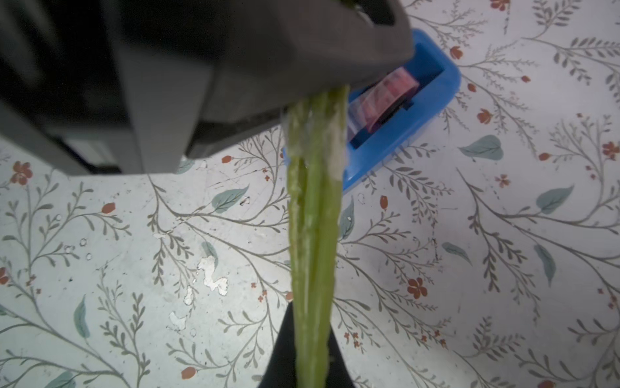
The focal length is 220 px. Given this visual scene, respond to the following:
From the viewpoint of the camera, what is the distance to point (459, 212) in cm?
17.1

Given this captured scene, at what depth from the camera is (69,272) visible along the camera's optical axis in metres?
0.170

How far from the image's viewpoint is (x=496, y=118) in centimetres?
18.0

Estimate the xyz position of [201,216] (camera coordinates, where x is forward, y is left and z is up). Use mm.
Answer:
(174, 86, -16)

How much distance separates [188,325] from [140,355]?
4.0 cm

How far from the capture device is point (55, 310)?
167mm

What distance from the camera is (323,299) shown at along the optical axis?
6.3cm

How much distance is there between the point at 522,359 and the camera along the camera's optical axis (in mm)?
159

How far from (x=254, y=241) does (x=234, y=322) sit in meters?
0.056

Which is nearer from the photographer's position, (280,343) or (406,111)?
(280,343)

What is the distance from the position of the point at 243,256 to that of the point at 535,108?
0.258 metres

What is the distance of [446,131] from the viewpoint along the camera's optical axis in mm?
179

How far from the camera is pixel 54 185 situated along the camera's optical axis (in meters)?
0.178

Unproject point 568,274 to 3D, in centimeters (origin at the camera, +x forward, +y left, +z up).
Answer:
(16.5, -18.9, -5.5)

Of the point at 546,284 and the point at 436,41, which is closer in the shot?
the point at 546,284

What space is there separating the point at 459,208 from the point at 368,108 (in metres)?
0.106

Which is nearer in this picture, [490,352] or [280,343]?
[280,343]
